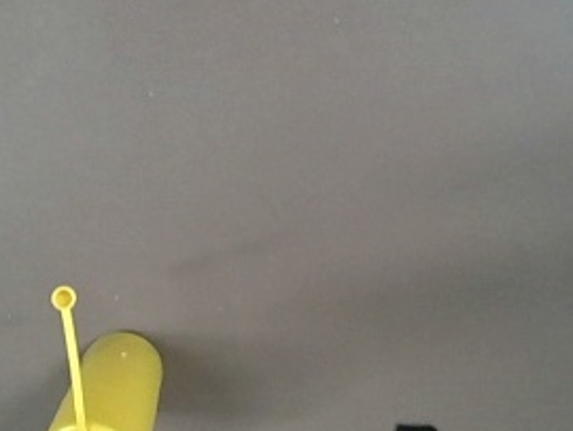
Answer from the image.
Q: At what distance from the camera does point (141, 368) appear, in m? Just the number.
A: 0.437
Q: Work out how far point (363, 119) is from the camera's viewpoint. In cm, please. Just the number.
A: 47.4
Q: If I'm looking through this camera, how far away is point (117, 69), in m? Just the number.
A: 0.459
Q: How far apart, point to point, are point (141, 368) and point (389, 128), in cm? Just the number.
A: 19.2
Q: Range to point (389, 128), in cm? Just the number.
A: 47.6
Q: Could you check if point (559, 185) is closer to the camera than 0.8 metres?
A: Yes.
